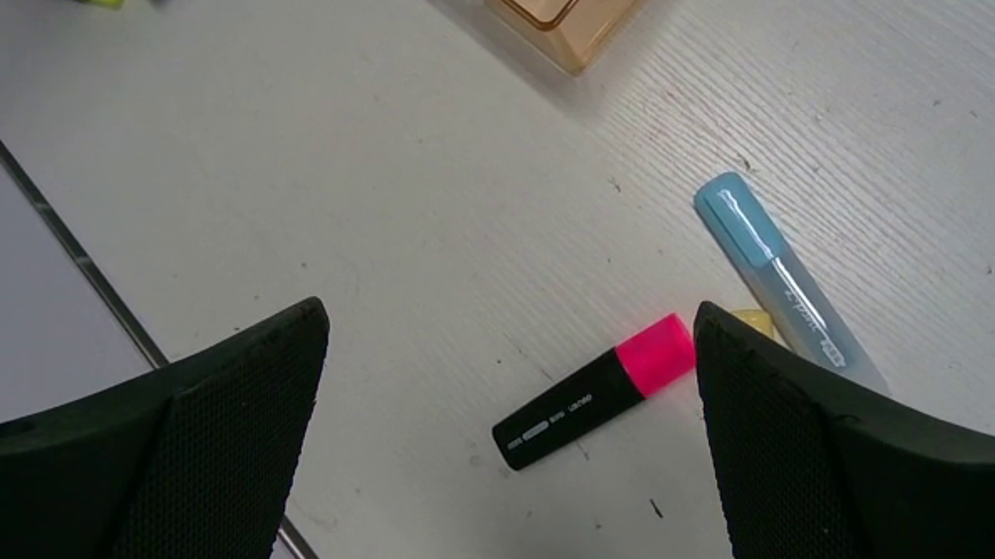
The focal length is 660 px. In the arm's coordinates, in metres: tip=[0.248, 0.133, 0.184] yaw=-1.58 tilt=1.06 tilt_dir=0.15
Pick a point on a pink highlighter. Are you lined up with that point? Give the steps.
Pink highlighter: at (634, 370)
Where the gripper would land, going straight down: (617, 331)
Error right in the picture ≈ 0.010 m
Error up in the picture ≈ -0.017 m
Picture right, in the arm's axes = (cos(yaw), sin(yaw)) = (cos(-1.58), sin(-1.58)) = (-0.009, -1.000)
Picture up, in the arm's axes = (-sin(yaw), cos(yaw)) = (1.000, -0.009)
Move = error right × picture right + error up × picture up = 0.010 × (-0.009, -1.000) + (-0.017) × (1.000, -0.009) = (-0.017, -0.010) m
Goal = tip + move = (0.248, 0.133) + (-0.017, -0.010) = (0.231, 0.123) m
Distance to move = √((-0.017)² + (-0.010)²) = 0.01972 m
Lined up (within 0.02 m)? 0.01972 < 0.02, so yes
